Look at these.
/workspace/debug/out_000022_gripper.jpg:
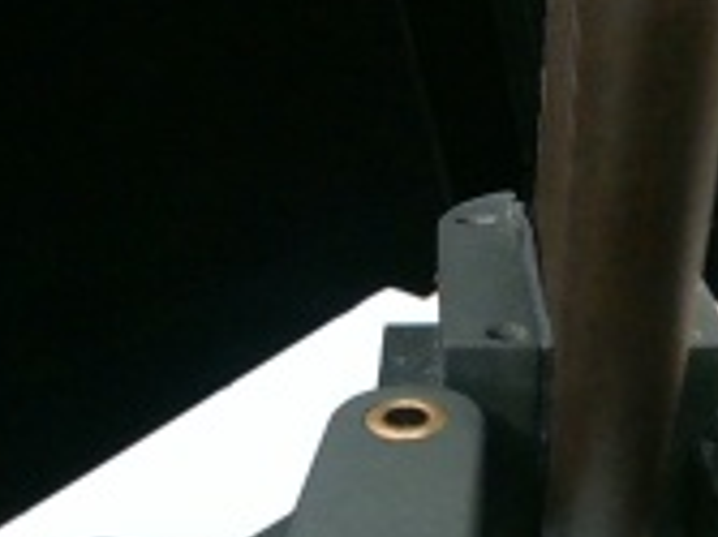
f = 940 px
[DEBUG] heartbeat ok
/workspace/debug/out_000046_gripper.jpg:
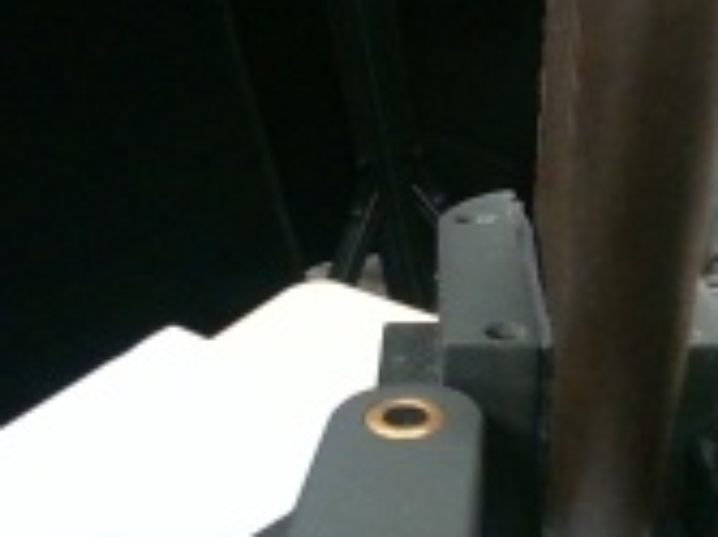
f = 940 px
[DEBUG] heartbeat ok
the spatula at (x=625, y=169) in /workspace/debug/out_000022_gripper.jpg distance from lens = 59 mm
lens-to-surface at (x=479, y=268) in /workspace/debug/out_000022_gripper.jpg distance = 102 mm
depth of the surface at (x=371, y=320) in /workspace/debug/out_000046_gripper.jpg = 567 mm
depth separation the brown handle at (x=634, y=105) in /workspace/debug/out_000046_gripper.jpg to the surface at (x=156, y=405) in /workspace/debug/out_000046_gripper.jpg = 445 mm
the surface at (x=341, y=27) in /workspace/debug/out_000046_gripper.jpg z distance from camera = 1428 mm
